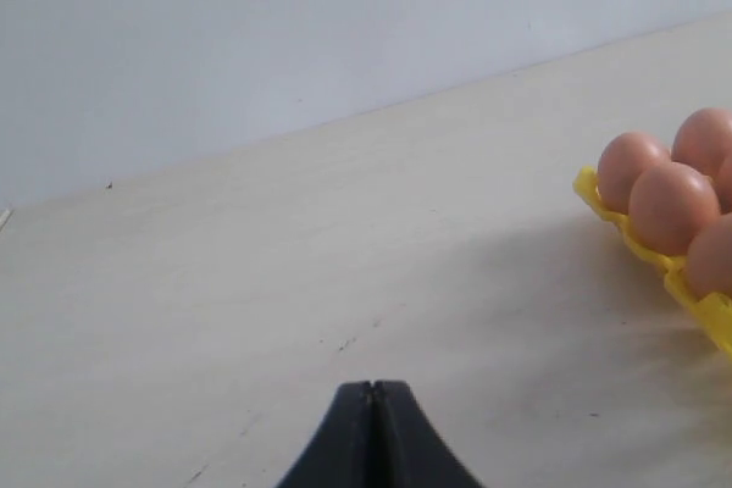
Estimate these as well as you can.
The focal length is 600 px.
What's the sideways correction so the jaws line up with the tray seen at 709,317?
=> Around 15.3 cm to the right.
How far forward along the gripper's pointing direction does the tray seen at 709,317 sit relative to the gripper's fingertips?
=> Approx. 14.7 cm.
